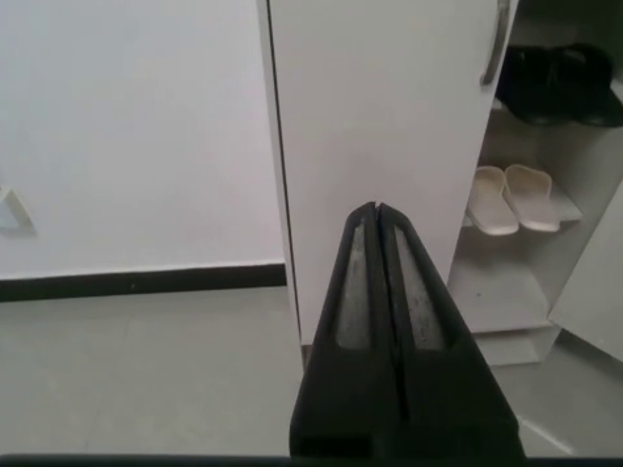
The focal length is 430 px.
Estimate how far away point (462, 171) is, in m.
0.547
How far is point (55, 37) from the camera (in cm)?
64.8
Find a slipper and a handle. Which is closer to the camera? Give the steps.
Slipper: at (529, 180), depth ≈ 74.9 cm
Handle: at (502, 20), depth ≈ 42.3 cm
Comparison: 42.3 < 74.9
Answer: handle
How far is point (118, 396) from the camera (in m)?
0.845
